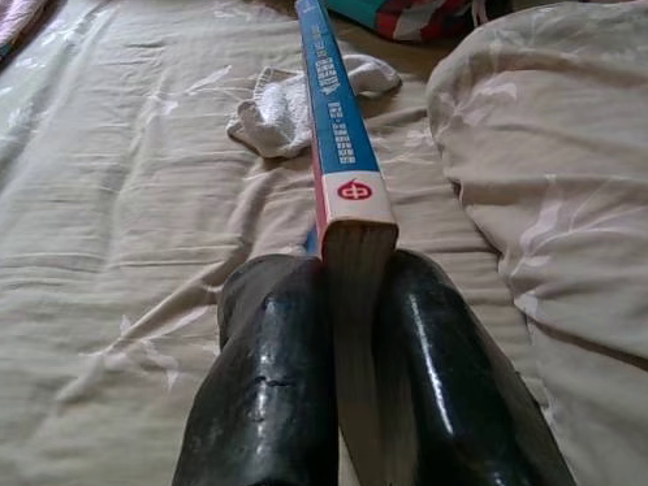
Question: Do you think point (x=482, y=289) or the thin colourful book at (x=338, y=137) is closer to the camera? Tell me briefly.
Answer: It looks like the thin colourful book at (x=338, y=137) is nearer.

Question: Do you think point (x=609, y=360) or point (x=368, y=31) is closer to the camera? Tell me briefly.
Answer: It looks like point (x=609, y=360) is nearer.

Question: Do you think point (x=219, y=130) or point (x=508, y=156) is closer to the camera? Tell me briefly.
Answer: It looks like point (x=508, y=156) is nearer.

